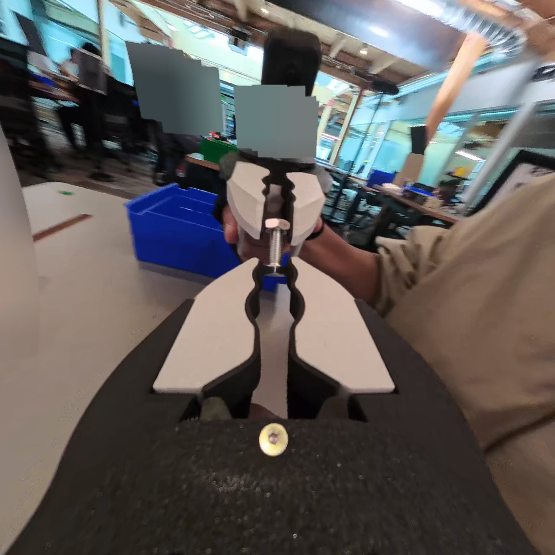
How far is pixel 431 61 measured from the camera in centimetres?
340.5

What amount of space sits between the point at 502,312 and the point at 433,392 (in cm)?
32.9

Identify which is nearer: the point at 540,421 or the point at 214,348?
the point at 214,348

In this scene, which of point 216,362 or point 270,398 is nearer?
point 216,362

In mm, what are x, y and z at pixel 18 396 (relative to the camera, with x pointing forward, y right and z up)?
(209, -232, -106)

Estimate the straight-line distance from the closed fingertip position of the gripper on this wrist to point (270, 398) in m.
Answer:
0.200

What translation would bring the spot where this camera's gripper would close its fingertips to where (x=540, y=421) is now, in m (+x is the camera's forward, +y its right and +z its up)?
(0.086, 0.260, -0.151)

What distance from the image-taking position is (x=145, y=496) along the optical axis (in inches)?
1.63

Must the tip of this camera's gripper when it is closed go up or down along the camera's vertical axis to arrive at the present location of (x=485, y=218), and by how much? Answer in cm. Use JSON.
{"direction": "up", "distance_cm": 7.8}

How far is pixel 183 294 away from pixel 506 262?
46.1cm

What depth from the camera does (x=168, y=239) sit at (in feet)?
1.301

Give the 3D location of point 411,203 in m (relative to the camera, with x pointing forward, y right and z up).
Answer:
(2.062, 1.189, 0.654)

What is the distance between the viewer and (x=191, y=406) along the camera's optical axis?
60mm

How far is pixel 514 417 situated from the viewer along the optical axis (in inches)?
9.56

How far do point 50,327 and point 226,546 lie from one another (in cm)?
34.8

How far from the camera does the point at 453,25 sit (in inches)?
106.15

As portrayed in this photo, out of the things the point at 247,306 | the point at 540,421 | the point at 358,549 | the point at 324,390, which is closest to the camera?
the point at 358,549

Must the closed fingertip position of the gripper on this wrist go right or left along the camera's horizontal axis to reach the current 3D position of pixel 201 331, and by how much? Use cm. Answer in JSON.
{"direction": "left", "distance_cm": 2.5}

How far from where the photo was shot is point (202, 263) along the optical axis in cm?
42.6

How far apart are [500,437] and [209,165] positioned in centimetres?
175.9

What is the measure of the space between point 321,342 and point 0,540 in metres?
0.245

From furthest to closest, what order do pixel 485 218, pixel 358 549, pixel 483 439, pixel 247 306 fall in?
1. pixel 485 218
2. pixel 483 439
3. pixel 247 306
4. pixel 358 549

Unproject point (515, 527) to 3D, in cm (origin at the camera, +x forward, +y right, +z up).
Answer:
(4.1, 4.2, -4.4)

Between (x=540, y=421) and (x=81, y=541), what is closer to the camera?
(x=81, y=541)

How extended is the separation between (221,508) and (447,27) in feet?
16.675

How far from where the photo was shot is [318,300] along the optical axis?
0.310ft

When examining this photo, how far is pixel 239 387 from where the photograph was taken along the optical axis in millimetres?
70
